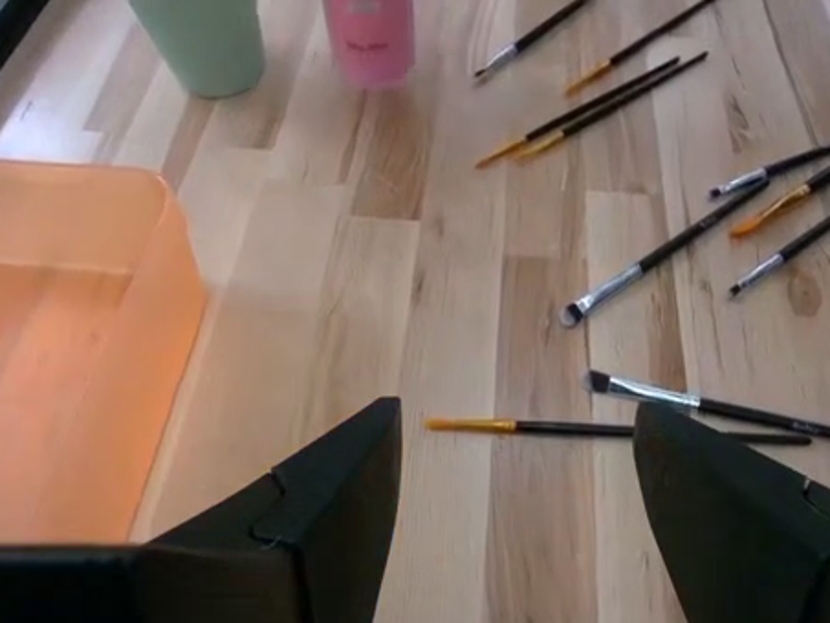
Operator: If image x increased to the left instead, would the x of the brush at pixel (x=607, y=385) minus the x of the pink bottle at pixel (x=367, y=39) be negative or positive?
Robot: negative
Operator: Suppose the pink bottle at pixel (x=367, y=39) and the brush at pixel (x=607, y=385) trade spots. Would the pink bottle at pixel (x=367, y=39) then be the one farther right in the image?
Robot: yes
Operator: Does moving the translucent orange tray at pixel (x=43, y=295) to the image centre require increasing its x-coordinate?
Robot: yes
